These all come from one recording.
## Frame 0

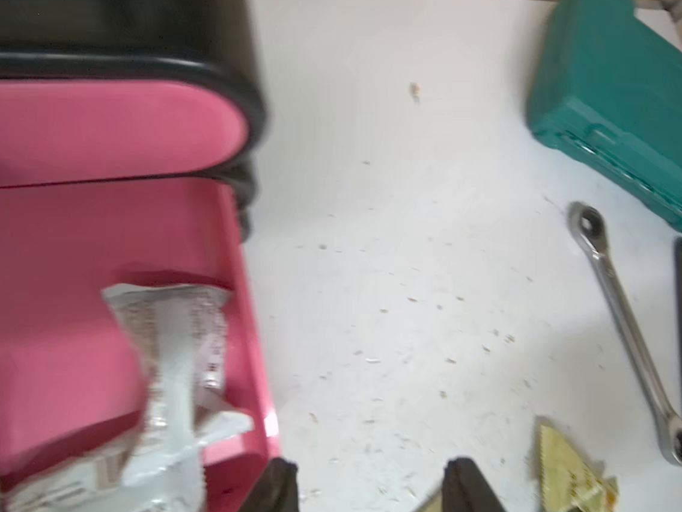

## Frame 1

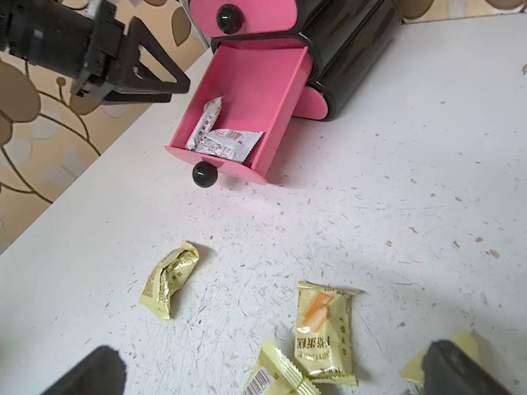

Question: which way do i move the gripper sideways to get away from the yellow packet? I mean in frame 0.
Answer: Left.

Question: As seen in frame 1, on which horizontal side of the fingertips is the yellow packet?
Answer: Left.

